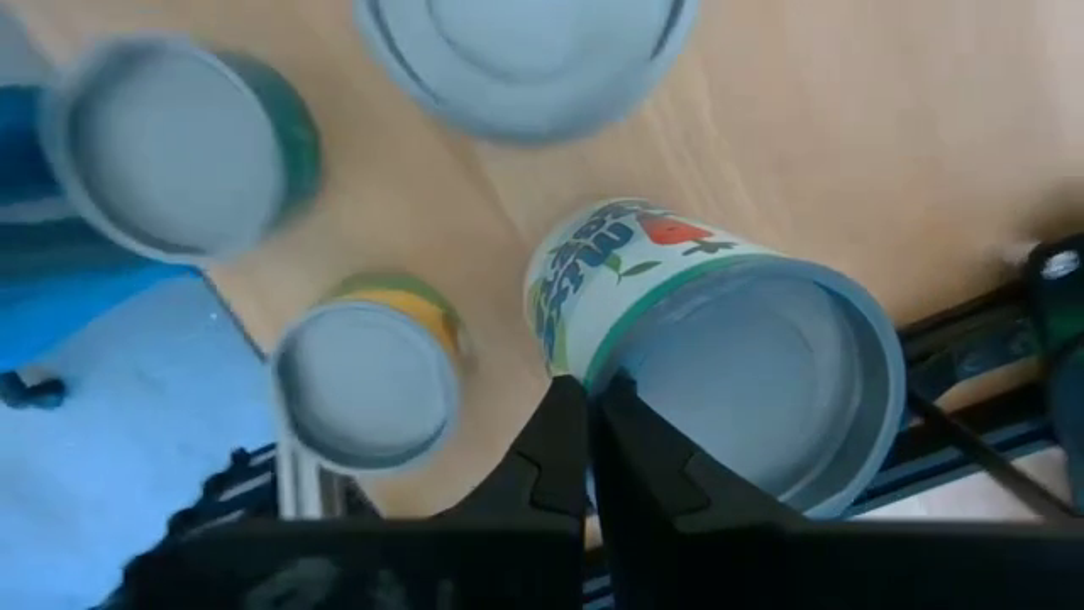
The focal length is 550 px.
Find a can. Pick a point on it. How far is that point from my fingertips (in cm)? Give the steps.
Where the fingertips would meet: at (596, 394), depth ≈ 10.9 cm
Can: at (747, 336), depth ≈ 11.0 cm
Forward = object depth - fingertip depth = 11.0 - 10.9 = 0.1 cm
Right of the fingertips ≈ 3.1 cm
Down from the fingertips ≈ -1.2 cm
Straight-line distance = √(forward² + right² + down²) = √(0.1² + 3.1² + (-1.2)²) = 3.3 cm
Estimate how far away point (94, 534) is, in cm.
124.9
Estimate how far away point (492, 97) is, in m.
0.11
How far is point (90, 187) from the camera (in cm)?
16.1
